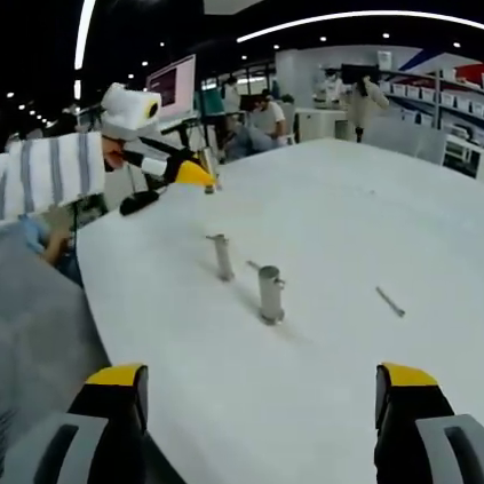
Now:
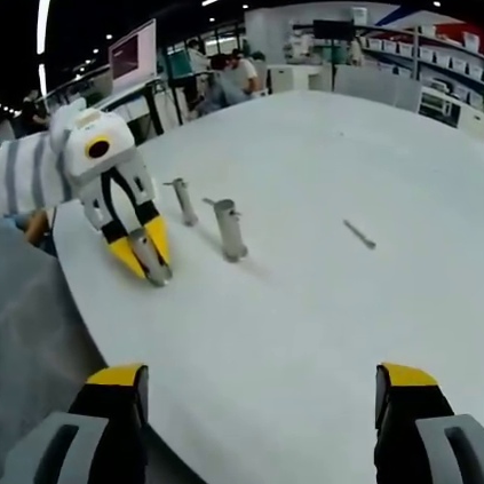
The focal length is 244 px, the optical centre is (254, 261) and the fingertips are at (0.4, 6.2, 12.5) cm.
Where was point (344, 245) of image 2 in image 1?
[375, 314]
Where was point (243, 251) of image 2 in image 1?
[280, 314]
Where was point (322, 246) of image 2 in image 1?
[354, 313]
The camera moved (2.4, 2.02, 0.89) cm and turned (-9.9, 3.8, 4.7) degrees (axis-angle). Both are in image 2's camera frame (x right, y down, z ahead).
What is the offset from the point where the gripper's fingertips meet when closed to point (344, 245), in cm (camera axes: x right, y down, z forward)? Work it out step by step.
Match in image 1: (375, 314)
Lens distortion: too large to triangulate
Depth ≈ 24.9 cm
Right of the camera ≈ 9.7 cm
Down from the camera ≈ -1.7 cm
From the fingertips = (right, down, depth) − fingertips = (9.7, -1.7, 24.9) − (0.4, 6.2, 12.5) = (9.3, -7.9, 12.4) cm
Between the fingers? no
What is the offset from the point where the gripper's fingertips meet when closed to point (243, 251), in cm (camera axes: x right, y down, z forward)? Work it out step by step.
Match in image 1: (280, 314)
Lens distortion: small
Corrected for the turn = (280, 314) rotated by (9.9, -3.8, -4.7) degrees = (266, 269)
Disparity in x = 266 − 243 = 23 px
Pixels from centre = 266 − 254 = 12 px
Depth = (focal length × move right − pixels from centre × move ahead) / disparity = (244 × 2.4 − 12 × 0.89) / 23 = (585.6 − 10.68) / 23 = 574.92 / 23 = 25.0 cm
Right of the camera = (x − centre x) × depth / focal length = (243 − 254) × 25.0 / 244 = -1.1 cm
Down from the camera = (y − centre y) × depth / focal length = (251 − 261) × 25.0 / 244 = -1.0 cm
From the fingertips = (right, down, depth) − fingertips = (-1.1, -1.0, 25.0) − (0.4, 6.2, 12.5) = (-1.5, -7.2, 12.5) cm
Between the fingers? no
